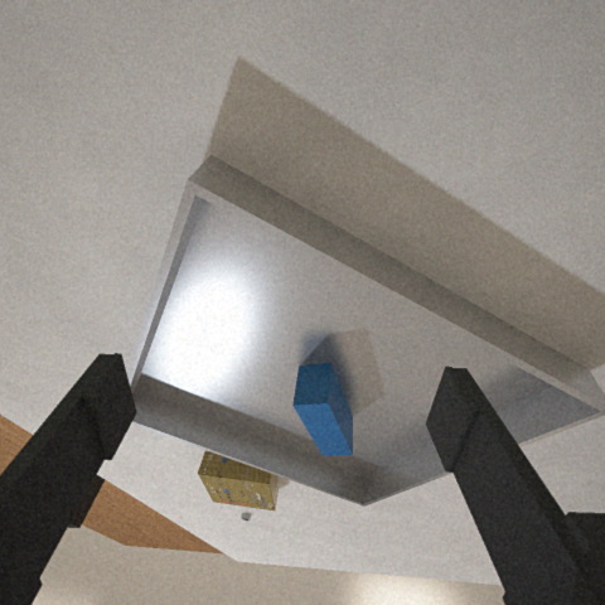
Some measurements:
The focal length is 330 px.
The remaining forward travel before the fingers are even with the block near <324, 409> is 8.4 cm.
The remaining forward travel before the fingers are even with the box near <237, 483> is 14.4 cm.
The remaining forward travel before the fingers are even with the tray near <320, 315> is 10.5 cm.
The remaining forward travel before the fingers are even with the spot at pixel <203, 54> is 8.7 cm.
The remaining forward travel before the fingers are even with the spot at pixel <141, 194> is 10.5 cm.
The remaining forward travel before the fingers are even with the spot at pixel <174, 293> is 11.5 cm.
